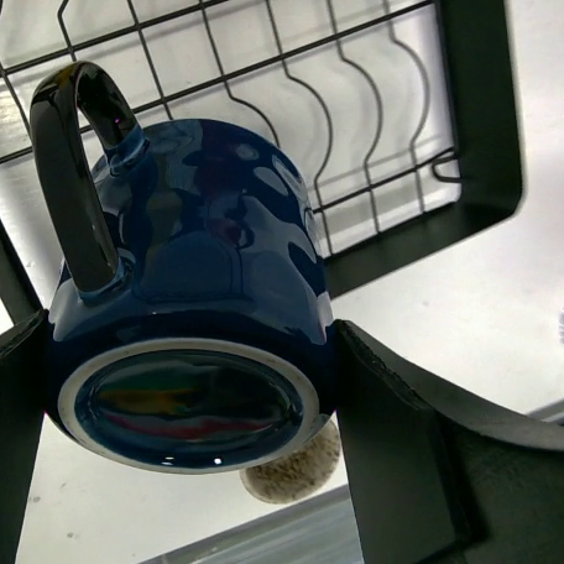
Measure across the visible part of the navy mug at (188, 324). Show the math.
Physical size ≈ 10.8 cm
Endpoints: (176, 121), (197, 472)
Size in the image = √((197 − 176)² + (472 − 121)²) = 352 px
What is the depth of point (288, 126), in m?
0.298
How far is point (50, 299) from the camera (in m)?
0.286
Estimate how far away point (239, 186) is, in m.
0.136
